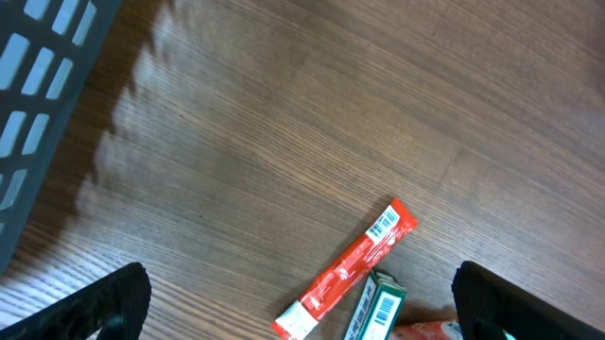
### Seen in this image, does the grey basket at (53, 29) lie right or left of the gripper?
Left

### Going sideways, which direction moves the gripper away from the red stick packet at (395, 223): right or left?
Left

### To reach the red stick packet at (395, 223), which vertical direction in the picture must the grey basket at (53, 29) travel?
Down

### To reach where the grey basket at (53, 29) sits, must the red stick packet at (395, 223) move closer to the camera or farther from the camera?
Closer

